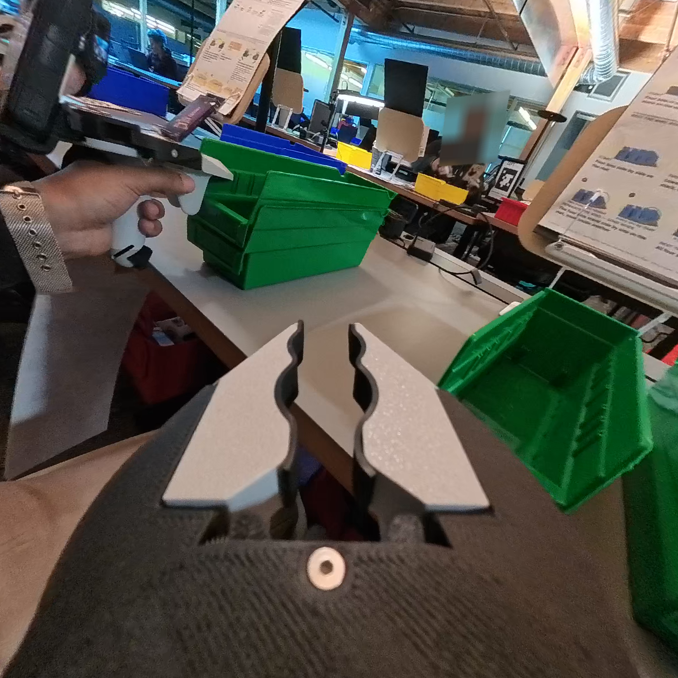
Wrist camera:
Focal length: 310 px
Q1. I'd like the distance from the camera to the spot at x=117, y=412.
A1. 92.6 cm.

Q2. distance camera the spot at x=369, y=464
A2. 7.1 cm.

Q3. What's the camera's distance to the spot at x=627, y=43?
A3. 497.3 cm.

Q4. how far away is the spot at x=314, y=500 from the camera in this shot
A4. 55.4 cm.

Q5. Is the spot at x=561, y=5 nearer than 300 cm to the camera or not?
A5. No.

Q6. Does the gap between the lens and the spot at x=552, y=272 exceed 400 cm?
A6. No.

